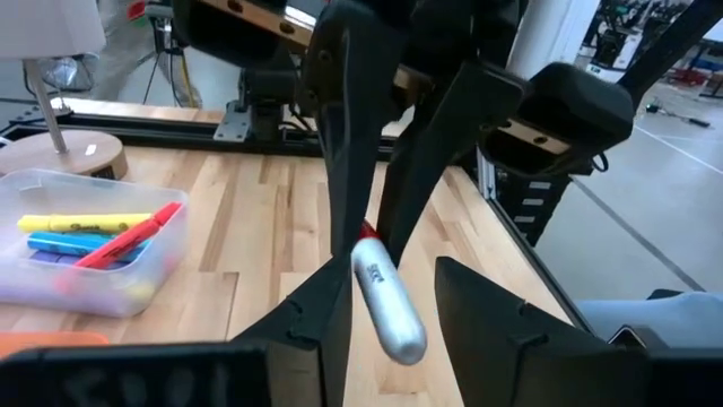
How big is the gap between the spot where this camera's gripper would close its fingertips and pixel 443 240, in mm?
400

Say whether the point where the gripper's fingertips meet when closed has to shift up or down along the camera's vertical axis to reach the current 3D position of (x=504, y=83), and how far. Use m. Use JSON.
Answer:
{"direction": "up", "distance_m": 0.064}

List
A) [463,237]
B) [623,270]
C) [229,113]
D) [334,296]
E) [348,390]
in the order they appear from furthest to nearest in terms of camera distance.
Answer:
[623,270], [229,113], [463,237], [348,390], [334,296]

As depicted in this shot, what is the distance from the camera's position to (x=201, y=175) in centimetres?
54.5

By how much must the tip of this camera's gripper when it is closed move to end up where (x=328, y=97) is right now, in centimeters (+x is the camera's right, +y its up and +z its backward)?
(-2.5, 6.3, -3.9)

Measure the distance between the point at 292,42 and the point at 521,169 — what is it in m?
0.13

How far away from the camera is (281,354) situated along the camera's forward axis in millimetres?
42

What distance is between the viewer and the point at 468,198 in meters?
0.60

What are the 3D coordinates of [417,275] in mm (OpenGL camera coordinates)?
(62, -81, -434)

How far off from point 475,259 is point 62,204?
0.49 meters

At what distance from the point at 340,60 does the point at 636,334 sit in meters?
0.36

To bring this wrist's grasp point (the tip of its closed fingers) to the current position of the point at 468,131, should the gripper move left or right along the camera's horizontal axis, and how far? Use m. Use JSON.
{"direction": "right", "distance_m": 0.028}

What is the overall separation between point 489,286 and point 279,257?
0.37 metres

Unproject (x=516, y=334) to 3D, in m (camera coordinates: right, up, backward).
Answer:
(0.026, -0.022, -0.063)

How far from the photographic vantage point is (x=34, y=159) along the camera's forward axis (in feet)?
1.51

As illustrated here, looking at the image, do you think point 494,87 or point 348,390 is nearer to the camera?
point 494,87

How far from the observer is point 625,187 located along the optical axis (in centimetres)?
279.5

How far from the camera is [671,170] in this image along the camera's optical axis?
3225 millimetres

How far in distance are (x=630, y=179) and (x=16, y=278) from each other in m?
3.60

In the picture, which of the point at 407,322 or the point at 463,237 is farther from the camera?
the point at 463,237

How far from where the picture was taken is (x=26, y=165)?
447 mm

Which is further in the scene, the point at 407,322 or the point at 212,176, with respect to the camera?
the point at 212,176

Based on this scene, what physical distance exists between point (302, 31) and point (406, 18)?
4.1cm

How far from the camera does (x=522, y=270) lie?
467mm

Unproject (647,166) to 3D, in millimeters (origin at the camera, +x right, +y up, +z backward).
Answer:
(2505, 356, -3201)

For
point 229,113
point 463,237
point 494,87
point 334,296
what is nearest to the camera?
point 334,296

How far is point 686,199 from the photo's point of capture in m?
2.75
